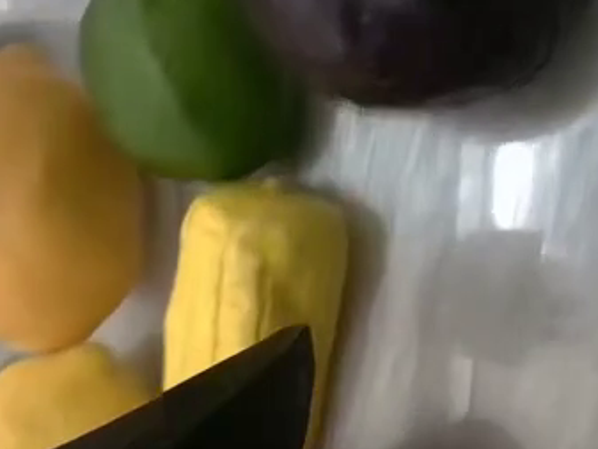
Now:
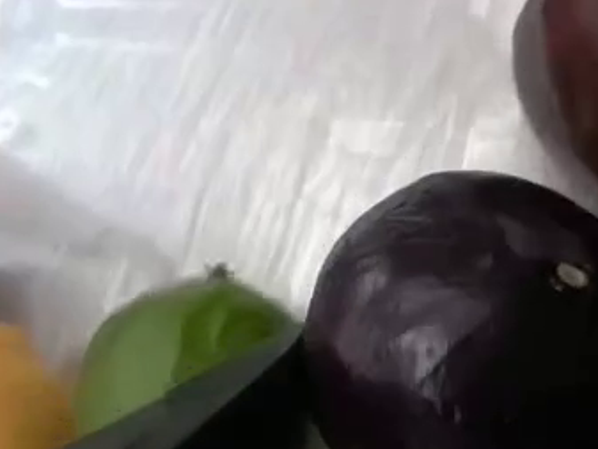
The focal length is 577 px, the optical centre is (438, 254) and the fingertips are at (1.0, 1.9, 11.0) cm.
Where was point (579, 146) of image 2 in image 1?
out of view
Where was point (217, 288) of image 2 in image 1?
out of view
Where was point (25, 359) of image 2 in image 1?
[38, 64]
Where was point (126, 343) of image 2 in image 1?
[104, 12]
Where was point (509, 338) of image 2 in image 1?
out of view
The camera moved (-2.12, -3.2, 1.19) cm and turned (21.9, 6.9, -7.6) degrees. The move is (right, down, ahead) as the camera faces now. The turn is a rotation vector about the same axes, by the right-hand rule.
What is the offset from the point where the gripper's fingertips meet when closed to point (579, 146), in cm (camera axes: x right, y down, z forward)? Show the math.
Same point in image 1: out of view, so can't triangulate
Depth by eye ≈ 11.0 cm
Right of the camera = (x − centre x) × depth ÷ focal length = (579 − 438) × 11.0 ÷ 577 = 2.7 cm
Down from the camera = (y − centre y) × depth ÷ focal length = (146 − 254) × 11.0 ÷ 577 = -2.1 cm
From the fingertips = (right, down, depth) − fingertips = (2.7, -2.1, 11.0) − (1.0, 1.9, 11.0) = (1.7, -4.0, 0.0) cm
Would the fingertips close on that exact spot? no
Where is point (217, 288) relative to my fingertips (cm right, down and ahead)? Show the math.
Same point in image 1: out of view, so can't triangulate
Depth by eye ≈ 12.3 cm
Right of the camera = (x − centre x) × depth ÷ focal length = (217 − 438) × 12.3 ÷ 577 = -4.7 cm
Down from the camera = (y − centre y) × depth ÷ focal length = (288 − 254) × 12.3 ÷ 577 = 0.7 cm
From the fingertips = (right, down, depth) − fingertips = (-4.7, 0.7, 12.3) − (1.0, 1.9, 11.0) = (-5.7, -1.2, 1.3) cm
Would the fingertips close on that exact spot? no
